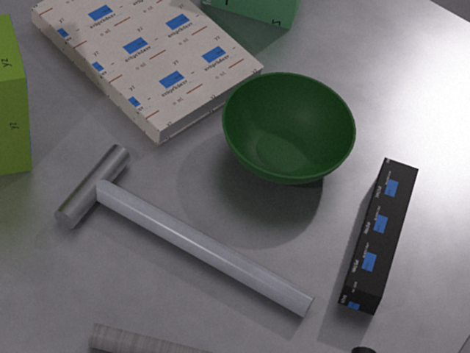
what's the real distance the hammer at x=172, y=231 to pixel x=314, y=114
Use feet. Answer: 0.8 ft
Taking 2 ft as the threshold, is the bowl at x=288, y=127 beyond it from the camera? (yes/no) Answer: yes
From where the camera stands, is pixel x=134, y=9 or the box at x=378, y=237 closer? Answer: the box at x=378, y=237
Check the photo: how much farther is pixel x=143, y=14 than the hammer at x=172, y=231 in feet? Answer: 0.6 ft
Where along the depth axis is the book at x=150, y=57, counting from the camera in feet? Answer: 4.1 ft
